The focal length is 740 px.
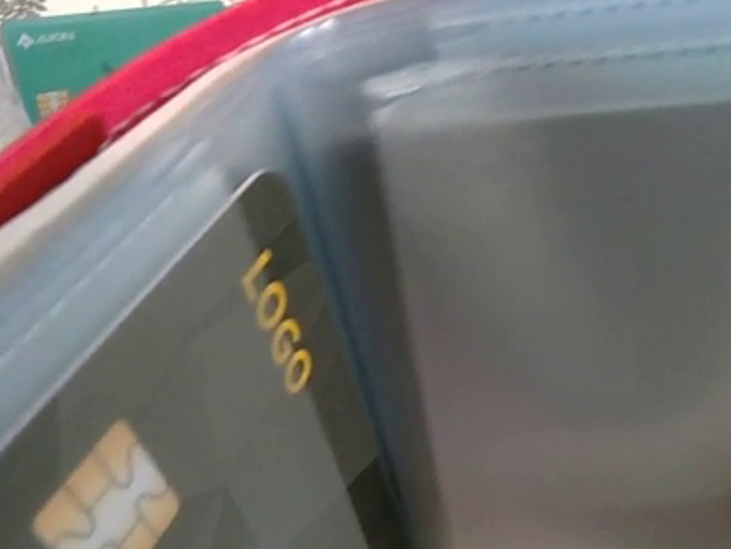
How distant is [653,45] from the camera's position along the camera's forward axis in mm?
64

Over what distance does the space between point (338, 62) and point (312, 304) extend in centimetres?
2.9

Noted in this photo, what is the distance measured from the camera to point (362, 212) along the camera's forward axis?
0.266 ft

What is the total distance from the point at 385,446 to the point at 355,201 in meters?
0.041

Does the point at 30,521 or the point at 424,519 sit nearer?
the point at 30,521

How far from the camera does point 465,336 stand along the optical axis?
88 millimetres

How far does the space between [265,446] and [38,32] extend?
0.219 meters

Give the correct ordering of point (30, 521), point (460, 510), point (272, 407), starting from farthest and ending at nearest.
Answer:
point (460, 510), point (272, 407), point (30, 521)

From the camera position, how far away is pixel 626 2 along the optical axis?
6.3cm

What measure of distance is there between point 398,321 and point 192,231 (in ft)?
0.095

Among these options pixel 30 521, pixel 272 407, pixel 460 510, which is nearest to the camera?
pixel 30 521

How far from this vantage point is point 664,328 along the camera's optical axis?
0.082m

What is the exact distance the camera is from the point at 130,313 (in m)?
0.067

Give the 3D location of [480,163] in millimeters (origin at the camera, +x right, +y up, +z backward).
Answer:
(12, 11, -74)

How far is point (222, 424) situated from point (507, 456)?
0.132 ft

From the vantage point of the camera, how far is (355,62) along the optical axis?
0.072 metres

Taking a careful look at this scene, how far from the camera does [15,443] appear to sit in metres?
0.060

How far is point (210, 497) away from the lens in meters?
0.081

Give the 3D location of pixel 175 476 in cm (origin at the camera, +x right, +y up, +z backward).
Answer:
(-1.9, -2.0, -7.6)

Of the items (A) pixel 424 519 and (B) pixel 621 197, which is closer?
(B) pixel 621 197

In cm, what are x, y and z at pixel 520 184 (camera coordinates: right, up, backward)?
(1.6, 0.9, -7.4)

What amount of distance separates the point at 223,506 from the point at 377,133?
0.044 metres
